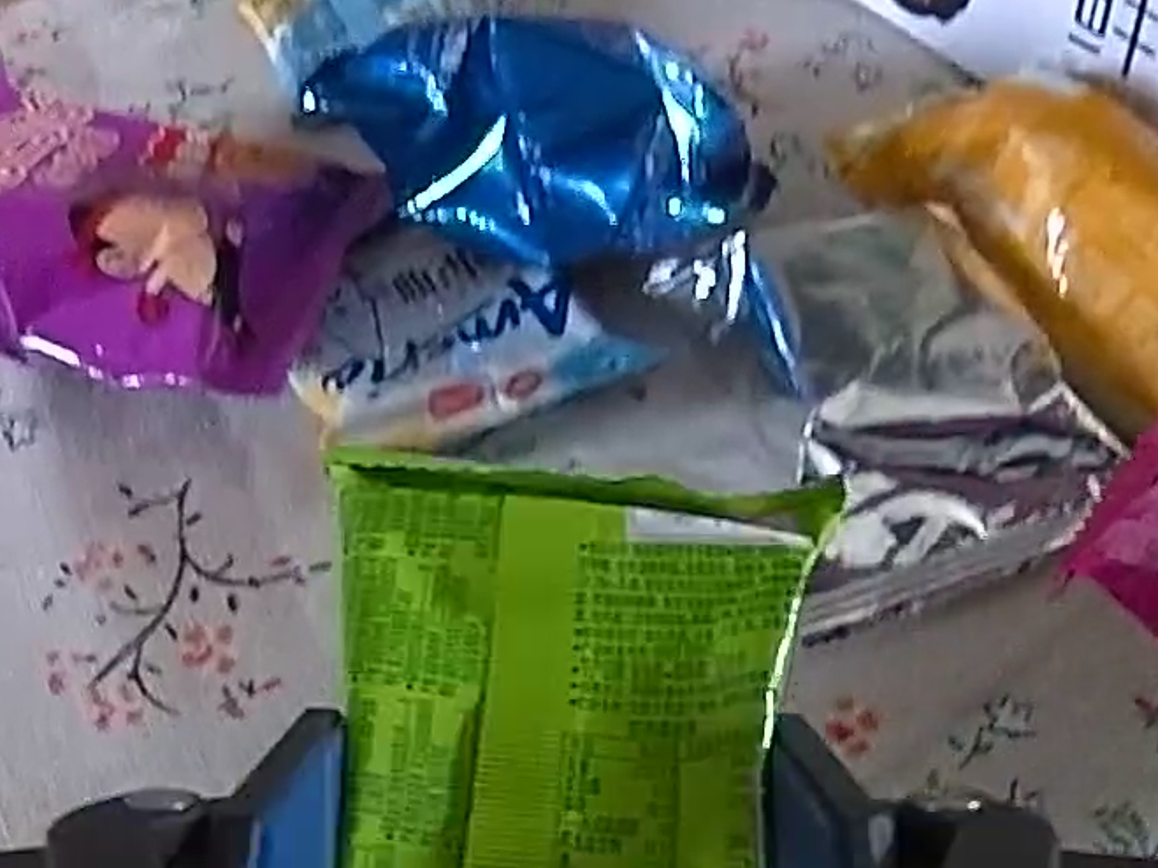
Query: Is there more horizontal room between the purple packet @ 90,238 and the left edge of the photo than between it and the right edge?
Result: no
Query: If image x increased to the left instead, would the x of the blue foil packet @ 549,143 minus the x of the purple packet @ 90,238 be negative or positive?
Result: negative
